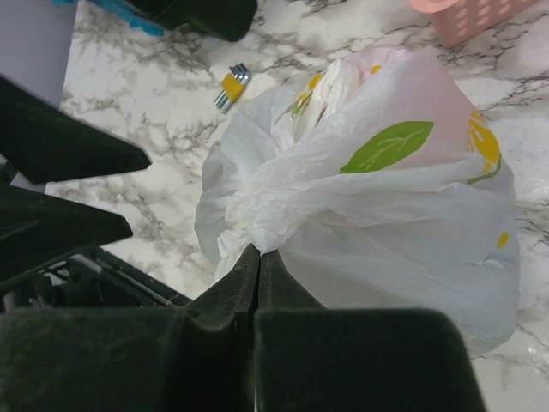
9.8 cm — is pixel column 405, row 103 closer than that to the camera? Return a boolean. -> false
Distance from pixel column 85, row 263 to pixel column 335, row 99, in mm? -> My estimate is 539 mm.
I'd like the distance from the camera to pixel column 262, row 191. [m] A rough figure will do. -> 0.15 m.
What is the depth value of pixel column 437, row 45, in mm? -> Roughly 296 mm.
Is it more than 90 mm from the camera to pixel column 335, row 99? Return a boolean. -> true
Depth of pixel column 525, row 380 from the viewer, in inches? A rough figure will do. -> The depth is 10 in.
